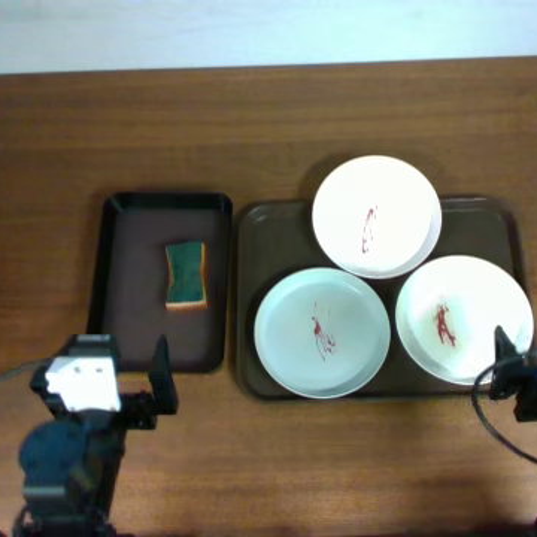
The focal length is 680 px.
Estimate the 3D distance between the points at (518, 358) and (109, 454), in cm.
41.8
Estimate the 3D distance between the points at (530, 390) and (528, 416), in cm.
5.2
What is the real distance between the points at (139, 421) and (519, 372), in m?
0.395
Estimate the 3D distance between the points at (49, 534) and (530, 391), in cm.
47.5
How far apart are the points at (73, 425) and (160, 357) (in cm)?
14.7
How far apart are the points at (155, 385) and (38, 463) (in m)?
0.162
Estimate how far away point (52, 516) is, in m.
0.593
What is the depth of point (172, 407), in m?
0.735
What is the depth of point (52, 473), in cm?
56.5
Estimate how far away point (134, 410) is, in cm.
70.0
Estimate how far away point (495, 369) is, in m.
0.738
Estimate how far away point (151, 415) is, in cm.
71.3
